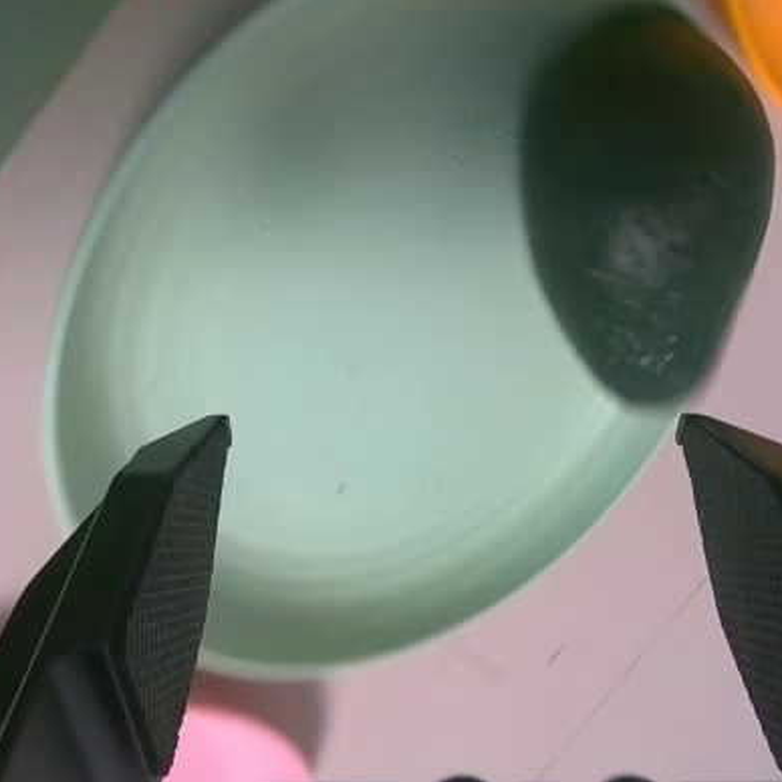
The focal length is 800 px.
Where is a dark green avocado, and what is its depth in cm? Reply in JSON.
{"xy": [645, 194], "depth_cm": 17.9}
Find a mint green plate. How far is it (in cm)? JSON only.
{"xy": [299, 375], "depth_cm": 19.5}
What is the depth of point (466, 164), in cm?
18.7
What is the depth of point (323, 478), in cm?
21.5
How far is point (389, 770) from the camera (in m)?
0.312
